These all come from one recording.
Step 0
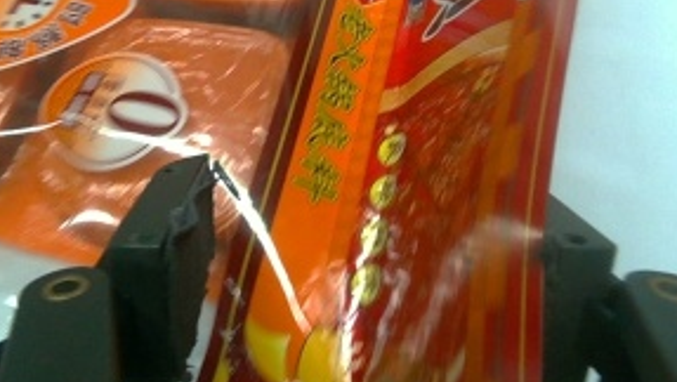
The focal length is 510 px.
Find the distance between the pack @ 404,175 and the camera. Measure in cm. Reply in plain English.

12.6 centimeters from the camera.

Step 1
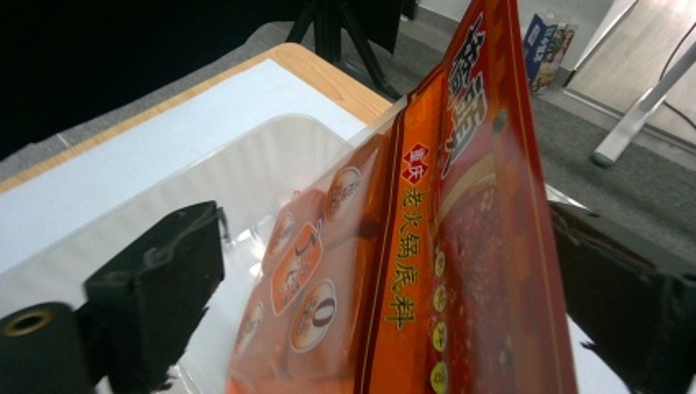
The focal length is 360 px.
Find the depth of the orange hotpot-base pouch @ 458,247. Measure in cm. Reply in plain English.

Its depth is about 9.3 centimeters.

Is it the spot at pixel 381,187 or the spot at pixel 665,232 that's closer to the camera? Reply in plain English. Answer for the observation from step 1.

the spot at pixel 381,187

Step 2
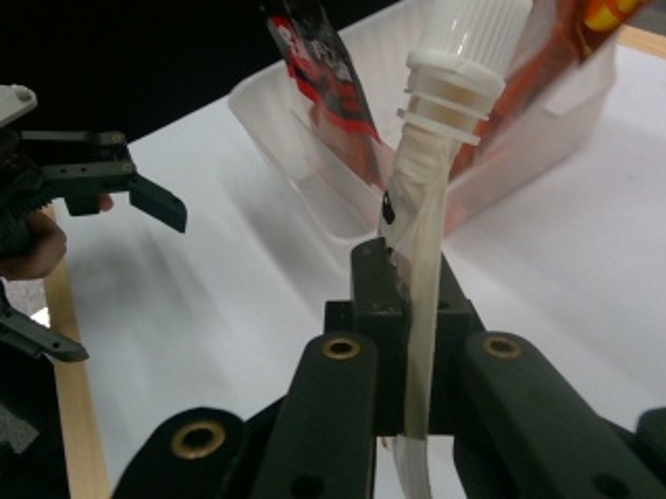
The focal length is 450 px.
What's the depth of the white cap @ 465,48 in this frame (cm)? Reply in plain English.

About 7.8 centimeters.

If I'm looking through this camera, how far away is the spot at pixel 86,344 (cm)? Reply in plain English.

Looks like 32.4 centimeters.

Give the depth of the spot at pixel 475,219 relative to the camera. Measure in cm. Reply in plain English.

30.4 centimeters from the camera.

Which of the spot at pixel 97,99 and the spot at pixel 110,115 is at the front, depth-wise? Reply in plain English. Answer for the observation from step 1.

Pretty sure it's the spot at pixel 97,99.

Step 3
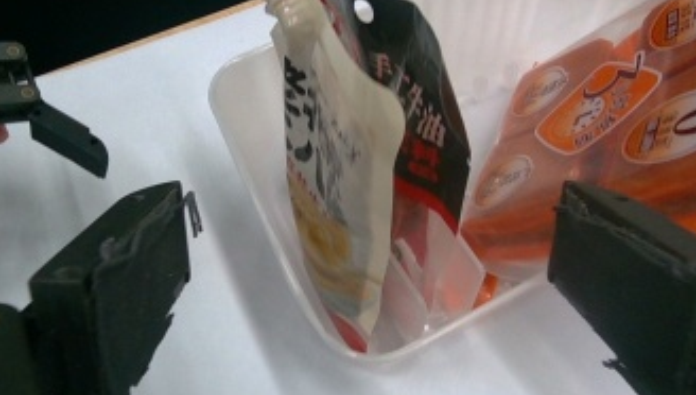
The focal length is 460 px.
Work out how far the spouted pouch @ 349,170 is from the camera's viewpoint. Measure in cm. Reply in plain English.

Roughly 11.9 centimeters.

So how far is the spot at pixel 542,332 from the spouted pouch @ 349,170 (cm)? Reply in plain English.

Roughly 16.1 centimeters in a straight line.

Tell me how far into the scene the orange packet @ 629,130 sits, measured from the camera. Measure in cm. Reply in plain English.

It's 18.2 centimeters away.

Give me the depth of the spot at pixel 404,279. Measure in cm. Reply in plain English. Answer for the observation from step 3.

Somewhere near 17.9 centimeters.

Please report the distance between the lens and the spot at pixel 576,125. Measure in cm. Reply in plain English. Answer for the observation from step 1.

Roughly 132.7 centimeters.

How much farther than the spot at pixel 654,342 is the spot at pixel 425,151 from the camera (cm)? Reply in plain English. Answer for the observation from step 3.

7.3 centimeters more distance.

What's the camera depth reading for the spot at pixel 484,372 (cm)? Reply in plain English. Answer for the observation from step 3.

Close to 21.9 centimeters.

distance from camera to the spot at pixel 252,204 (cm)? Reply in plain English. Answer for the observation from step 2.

Approximately 37.2 centimeters.

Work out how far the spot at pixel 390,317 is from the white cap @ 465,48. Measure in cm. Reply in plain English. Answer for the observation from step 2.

About 4.9 centimeters, straight-line.

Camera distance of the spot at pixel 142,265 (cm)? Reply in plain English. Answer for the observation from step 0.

7.0 centimeters.

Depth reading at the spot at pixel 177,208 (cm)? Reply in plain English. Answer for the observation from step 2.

It's about 28.1 centimeters away.

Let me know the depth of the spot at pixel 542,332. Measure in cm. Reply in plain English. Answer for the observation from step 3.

22.8 centimeters from the camera.

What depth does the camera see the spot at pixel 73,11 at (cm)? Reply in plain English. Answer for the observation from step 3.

81.8 centimeters from the camera.

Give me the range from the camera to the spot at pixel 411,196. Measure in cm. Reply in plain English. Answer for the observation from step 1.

About 15.3 centimeters.

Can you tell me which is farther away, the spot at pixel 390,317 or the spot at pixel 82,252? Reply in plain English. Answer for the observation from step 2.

That's the spot at pixel 82,252.

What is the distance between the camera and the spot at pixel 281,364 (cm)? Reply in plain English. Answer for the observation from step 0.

The depth is 11.2 centimeters.

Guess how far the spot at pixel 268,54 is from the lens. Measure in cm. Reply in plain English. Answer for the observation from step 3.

The spot at pixel 268,54 sits about 21.7 centimeters away.

